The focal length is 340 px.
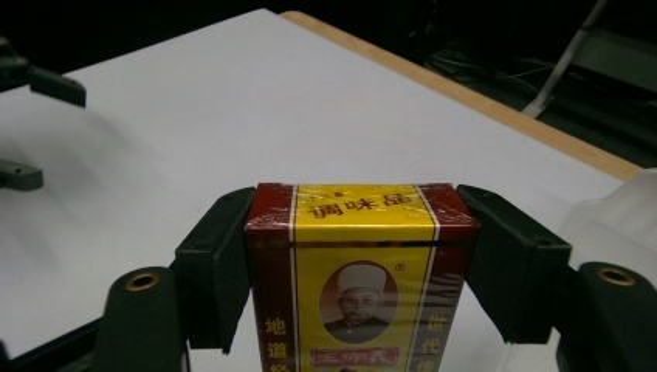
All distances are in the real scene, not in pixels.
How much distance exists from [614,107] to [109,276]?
2.156 m

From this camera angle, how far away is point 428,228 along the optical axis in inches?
3.13

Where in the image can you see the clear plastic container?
(619,210)

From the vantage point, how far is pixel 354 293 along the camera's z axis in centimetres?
8.7

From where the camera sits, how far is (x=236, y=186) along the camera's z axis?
317mm

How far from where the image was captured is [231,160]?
339mm

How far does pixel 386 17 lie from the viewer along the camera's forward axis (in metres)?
1.466

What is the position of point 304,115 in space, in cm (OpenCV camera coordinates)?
(-2.7, -8.2, 39.2)

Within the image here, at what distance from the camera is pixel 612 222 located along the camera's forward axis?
10.24 inches

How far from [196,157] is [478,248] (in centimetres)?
31.1

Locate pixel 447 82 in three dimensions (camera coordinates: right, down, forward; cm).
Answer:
(17.4, -15.0, 49.2)

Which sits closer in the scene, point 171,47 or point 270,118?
point 270,118

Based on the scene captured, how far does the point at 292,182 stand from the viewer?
32.4 centimetres

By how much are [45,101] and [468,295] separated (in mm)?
481

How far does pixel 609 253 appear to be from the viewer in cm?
23.8

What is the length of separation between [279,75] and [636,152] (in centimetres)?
171.2

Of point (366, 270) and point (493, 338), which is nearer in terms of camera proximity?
point (366, 270)

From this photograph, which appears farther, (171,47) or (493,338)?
(171,47)

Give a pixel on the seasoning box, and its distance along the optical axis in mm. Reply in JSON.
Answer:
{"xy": [360, 285], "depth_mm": 86}
